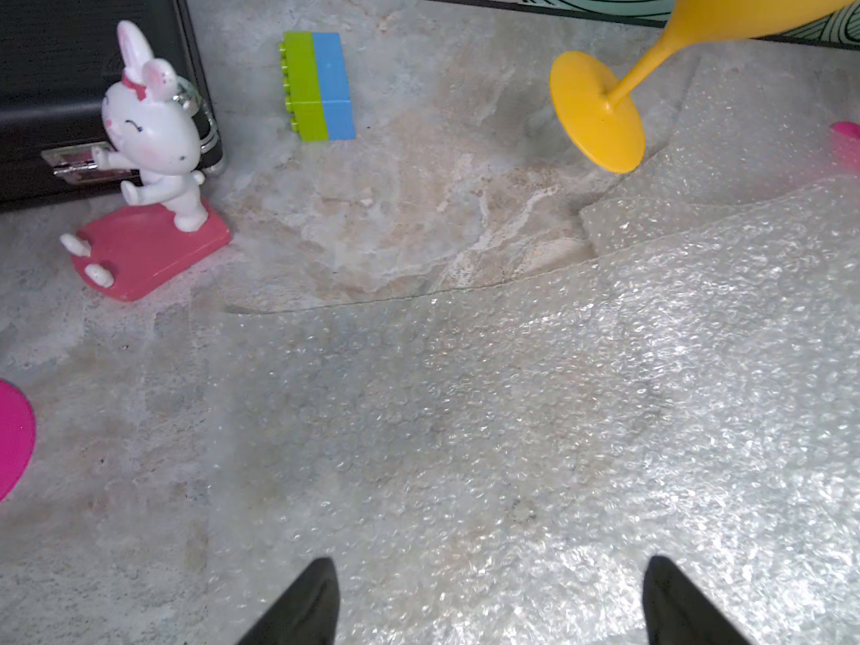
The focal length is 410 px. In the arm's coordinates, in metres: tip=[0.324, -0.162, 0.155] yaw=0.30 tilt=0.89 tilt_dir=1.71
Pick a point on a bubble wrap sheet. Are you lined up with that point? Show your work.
Bubble wrap sheet: at (757, 399)
Going straight down, the gripper lands at: (439, 544)
Offset right in the picture ≈ 0.216 m
Offset up in the picture ≈ 0.084 m
Picture right, in the arm's axes = (cos(yaw), sin(yaw)) = (cos(0.30), sin(0.30)) = (0.955, 0.296)
Picture up, in the arm's axes = (-sin(yaw), cos(yaw)) = (-0.296, 0.955)
Move = offset right × picture right + offset up × picture up = 0.216 × (0.955, 0.296) + 0.084 × (-0.296, 0.955) = (0.181, 0.144) m
Goal = tip + move = (0.324, -0.162) + (0.181, 0.144) = (0.505, -0.018) m
Distance to move = √(0.181² + 0.144²) = 0.231 m
Lined up (within 0.02 m)? 0.231 ≥ 0.02, so no
